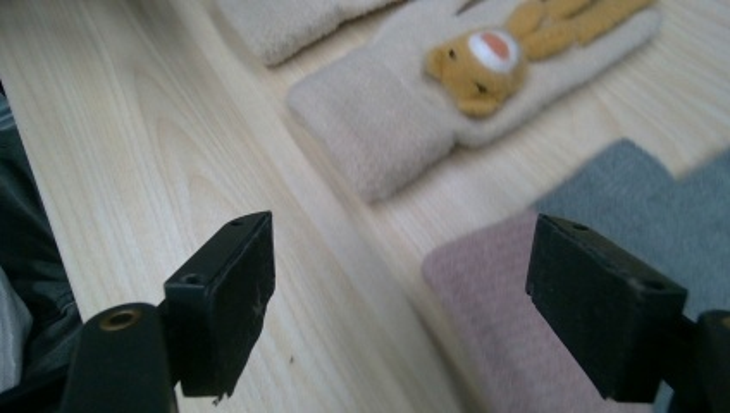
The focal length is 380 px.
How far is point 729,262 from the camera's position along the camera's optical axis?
141 millimetres

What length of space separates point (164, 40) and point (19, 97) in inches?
3.40

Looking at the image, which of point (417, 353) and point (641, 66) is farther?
point (641, 66)

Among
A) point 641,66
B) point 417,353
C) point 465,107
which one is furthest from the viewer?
point 641,66

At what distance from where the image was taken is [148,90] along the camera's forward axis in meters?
0.21

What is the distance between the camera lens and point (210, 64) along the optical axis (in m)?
0.21

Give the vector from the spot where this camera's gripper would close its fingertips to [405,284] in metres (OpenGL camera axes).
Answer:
(0.008, -0.026, -0.045)

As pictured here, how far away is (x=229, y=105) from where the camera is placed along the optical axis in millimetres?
200

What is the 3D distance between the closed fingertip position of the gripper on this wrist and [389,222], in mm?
56

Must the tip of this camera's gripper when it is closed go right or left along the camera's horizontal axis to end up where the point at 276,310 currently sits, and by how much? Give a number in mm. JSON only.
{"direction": "left", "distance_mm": 46}

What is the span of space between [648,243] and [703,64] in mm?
113

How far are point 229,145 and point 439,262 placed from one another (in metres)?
0.12

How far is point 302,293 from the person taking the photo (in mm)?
159

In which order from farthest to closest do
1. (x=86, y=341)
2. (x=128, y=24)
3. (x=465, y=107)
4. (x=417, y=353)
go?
(x=128, y=24)
(x=465, y=107)
(x=417, y=353)
(x=86, y=341)

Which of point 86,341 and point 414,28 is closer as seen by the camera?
point 86,341

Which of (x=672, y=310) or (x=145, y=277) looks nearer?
(x=672, y=310)

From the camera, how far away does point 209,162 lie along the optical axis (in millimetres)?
187

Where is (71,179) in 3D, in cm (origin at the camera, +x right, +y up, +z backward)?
(-14.9, 1.4, -18.9)

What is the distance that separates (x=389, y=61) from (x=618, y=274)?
149mm

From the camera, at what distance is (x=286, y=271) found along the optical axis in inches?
6.42

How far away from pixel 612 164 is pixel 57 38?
31.7 centimetres

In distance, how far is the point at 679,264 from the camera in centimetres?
14.2

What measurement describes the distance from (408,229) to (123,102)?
17.3cm

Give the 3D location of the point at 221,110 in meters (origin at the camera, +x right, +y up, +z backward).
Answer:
(-0.076, 0.051, -0.199)

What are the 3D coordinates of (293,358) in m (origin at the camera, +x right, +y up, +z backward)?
(-0.028, -0.061, -0.149)

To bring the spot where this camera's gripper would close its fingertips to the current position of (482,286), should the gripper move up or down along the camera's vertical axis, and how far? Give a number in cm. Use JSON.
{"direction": "down", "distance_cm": 2.2}

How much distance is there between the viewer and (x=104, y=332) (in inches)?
2.27
